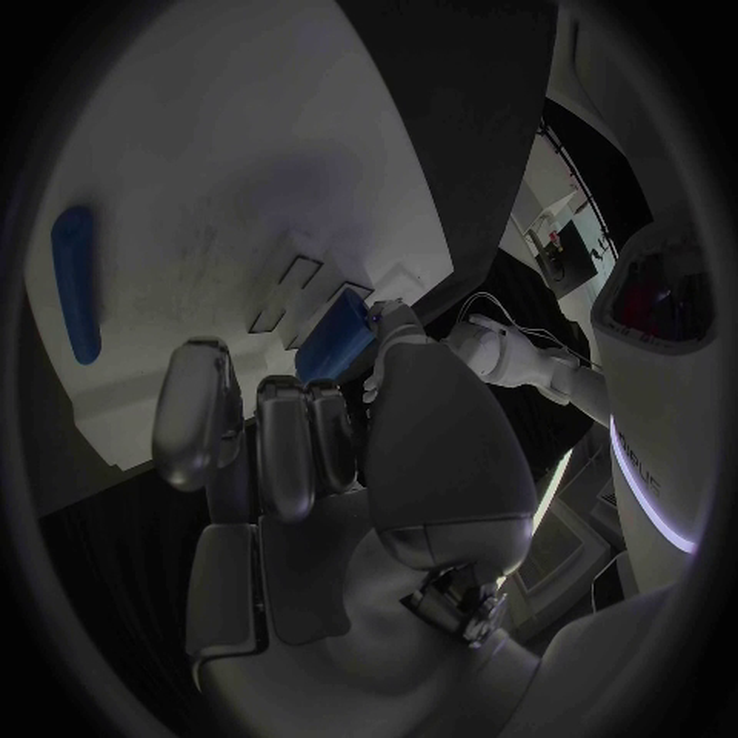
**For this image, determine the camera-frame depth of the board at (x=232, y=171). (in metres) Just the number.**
0.048

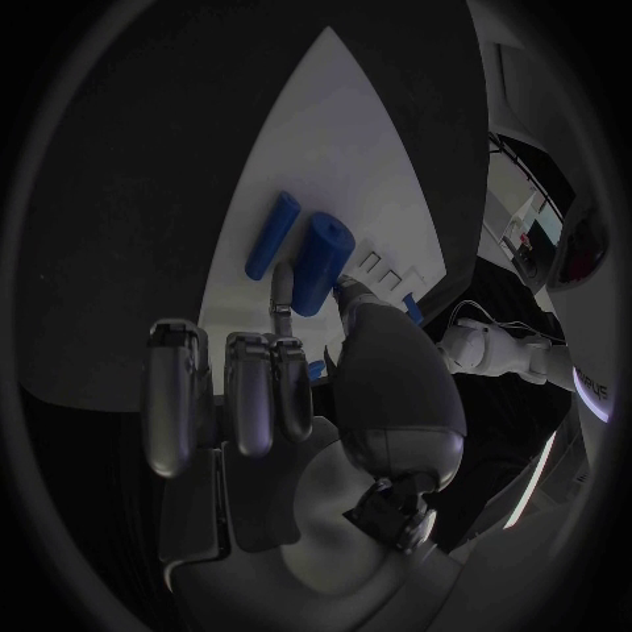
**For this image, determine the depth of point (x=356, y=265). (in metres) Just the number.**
0.161

